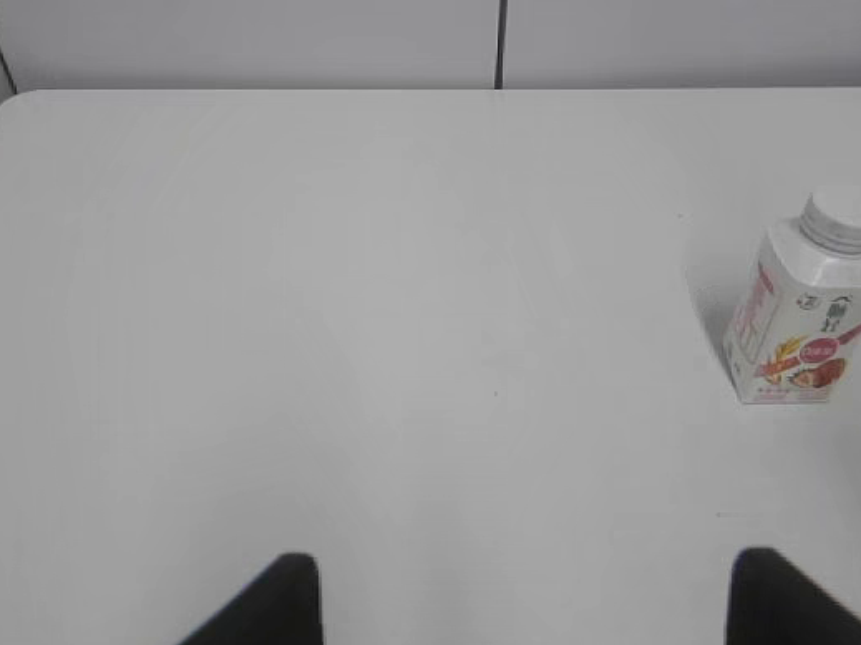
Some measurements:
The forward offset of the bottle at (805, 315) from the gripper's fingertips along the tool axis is 26.3 centimeters.
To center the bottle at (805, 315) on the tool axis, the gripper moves 13.2 centimeters right and 3.4 centimeters down.
